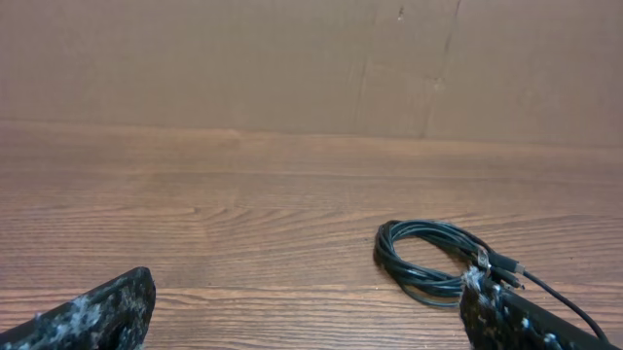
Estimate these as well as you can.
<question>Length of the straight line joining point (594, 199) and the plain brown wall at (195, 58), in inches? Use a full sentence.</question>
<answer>As the crow flies, point (594, 199) to the plain brown wall at (195, 58) is 26.9 inches.</answer>
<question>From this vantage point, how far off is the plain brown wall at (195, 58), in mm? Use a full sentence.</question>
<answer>The range from the camera to the plain brown wall at (195, 58) is 535 millimeters.</answer>
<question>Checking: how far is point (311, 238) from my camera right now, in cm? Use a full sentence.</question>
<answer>The estimated depth of point (311, 238) from the camera is 36.1 centimeters.</answer>
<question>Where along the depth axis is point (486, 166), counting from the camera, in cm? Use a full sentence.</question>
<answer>From the lens, point (486, 166) is about 55.8 centimeters away.</answer>
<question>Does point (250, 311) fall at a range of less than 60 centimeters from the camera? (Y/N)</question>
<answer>Y.</answer>
